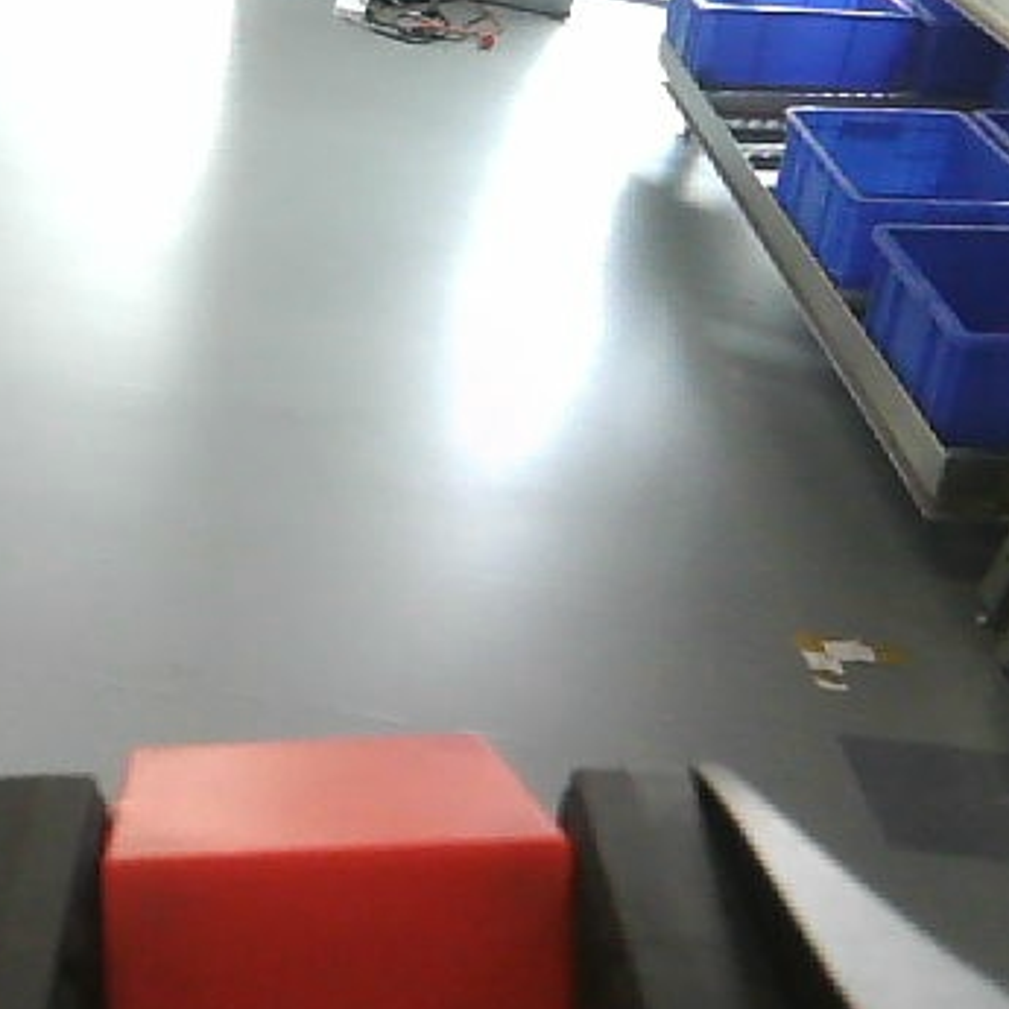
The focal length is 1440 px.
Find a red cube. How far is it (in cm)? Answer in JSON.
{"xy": [337, 916], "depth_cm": 9.6}
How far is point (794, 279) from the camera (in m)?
2.410
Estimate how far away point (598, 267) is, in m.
2.747
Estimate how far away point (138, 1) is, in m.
3.586
